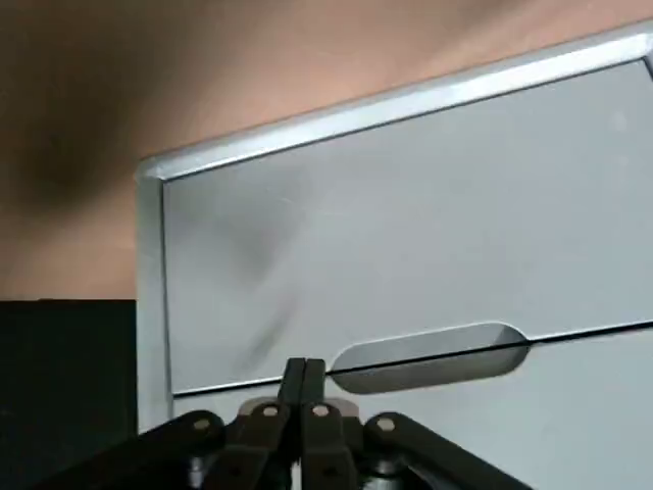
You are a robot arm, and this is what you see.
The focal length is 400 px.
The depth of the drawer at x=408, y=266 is 9 inches.
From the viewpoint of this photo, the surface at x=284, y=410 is 4 inches away.
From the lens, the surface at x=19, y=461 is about 25 inches away.
